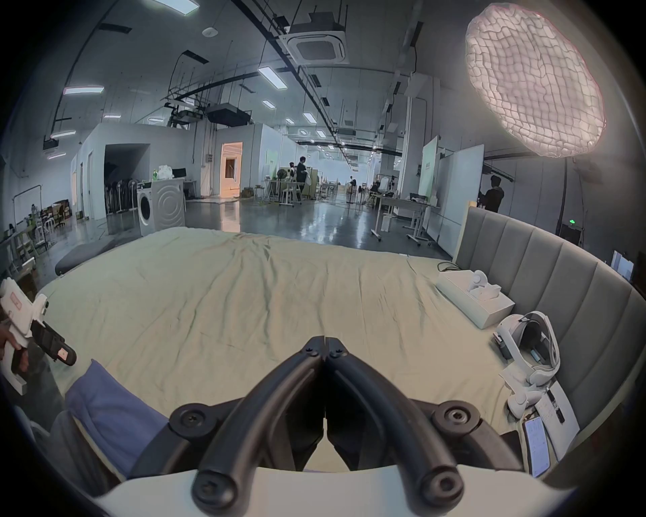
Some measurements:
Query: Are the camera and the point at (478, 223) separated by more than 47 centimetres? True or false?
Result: true
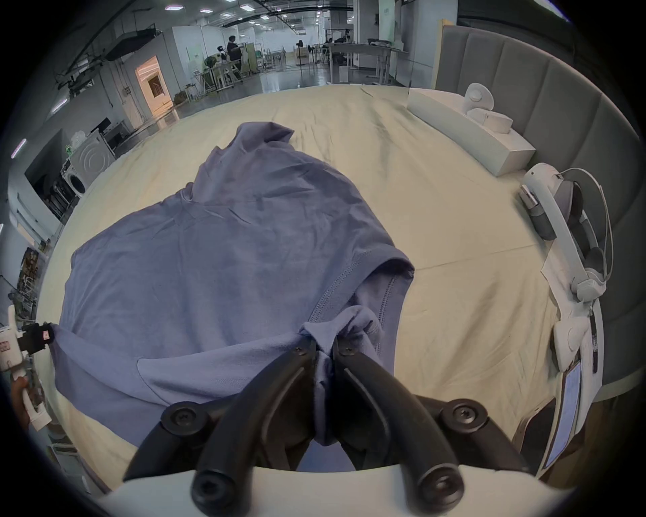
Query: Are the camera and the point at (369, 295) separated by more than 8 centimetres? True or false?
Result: true
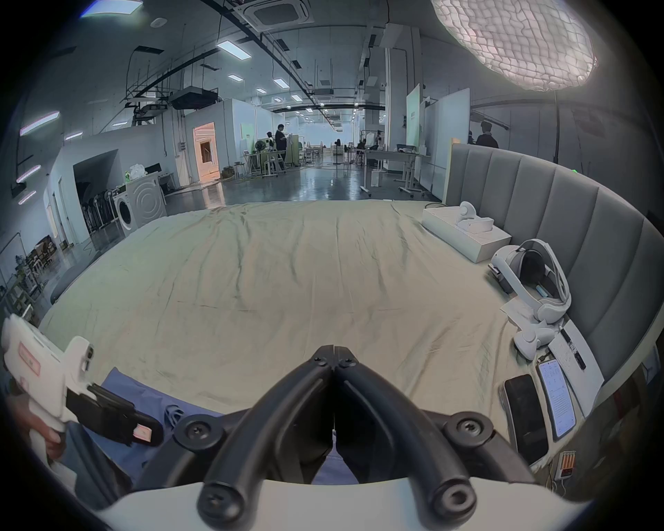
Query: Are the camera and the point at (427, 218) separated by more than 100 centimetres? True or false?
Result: false
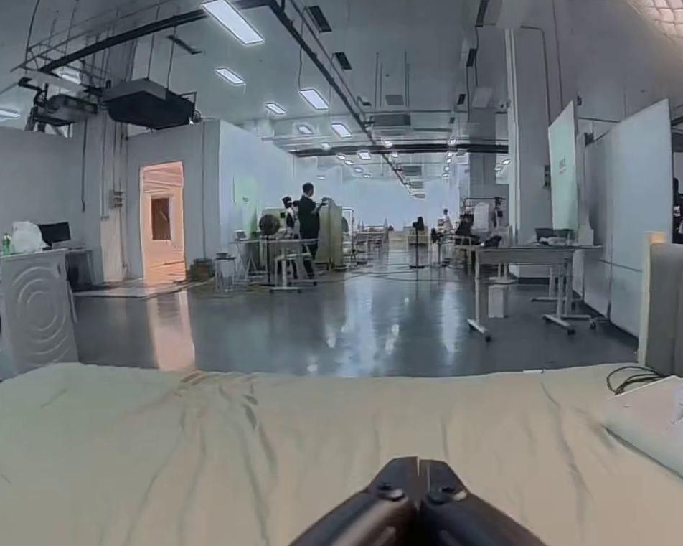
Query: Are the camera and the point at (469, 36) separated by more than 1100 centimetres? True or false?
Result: false
